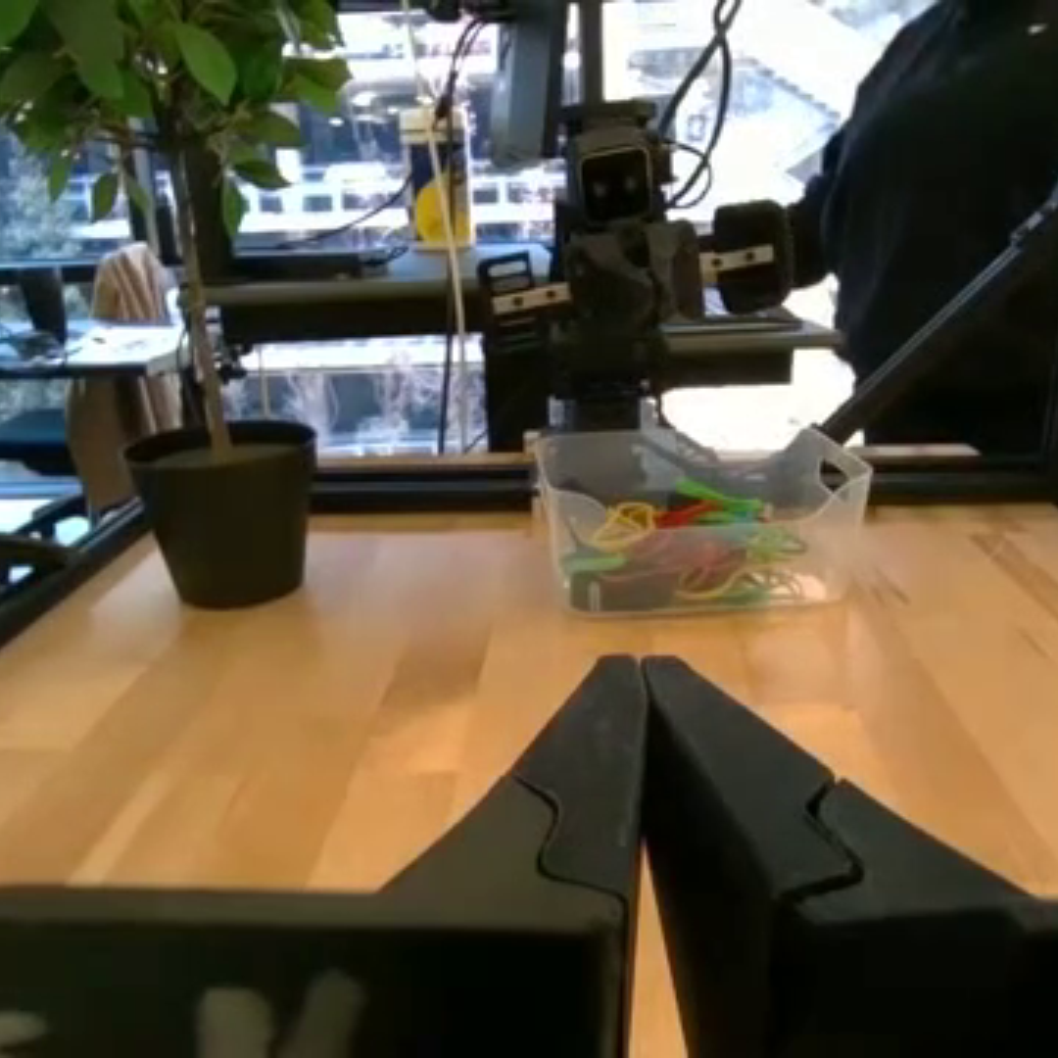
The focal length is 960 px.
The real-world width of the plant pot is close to 94 mm.
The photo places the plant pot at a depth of 573 mm.
